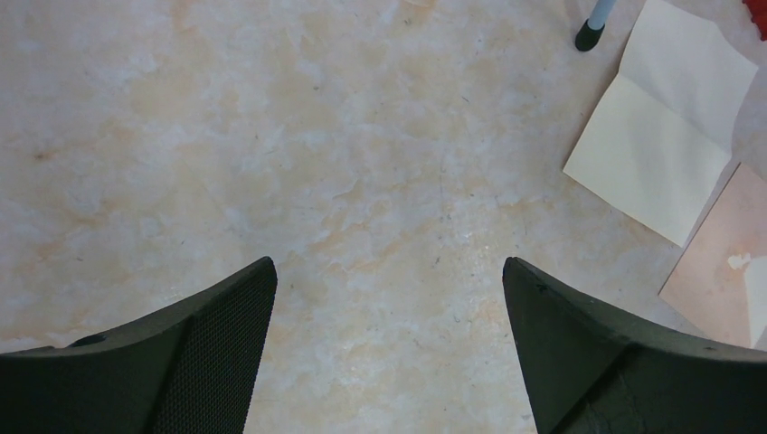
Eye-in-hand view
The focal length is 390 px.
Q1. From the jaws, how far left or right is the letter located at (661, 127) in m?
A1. Right 0.261 m

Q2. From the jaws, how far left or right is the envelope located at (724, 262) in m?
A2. Right 0.323 m

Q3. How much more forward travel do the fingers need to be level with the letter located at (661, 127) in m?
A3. 0.225 m

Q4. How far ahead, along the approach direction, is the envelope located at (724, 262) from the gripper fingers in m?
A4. 0.127 m

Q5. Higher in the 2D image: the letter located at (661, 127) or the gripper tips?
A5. The letter located at (661, 127)

